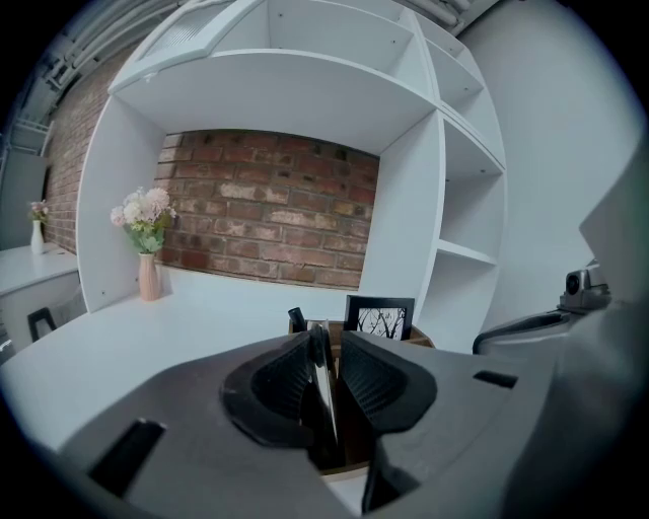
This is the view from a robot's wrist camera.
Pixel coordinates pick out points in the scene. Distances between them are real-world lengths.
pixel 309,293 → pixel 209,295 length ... 299 mm
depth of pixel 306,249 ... 487 mm
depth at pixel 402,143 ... 286 mm
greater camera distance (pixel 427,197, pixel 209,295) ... pixel 209,295
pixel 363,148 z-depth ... 383 mm
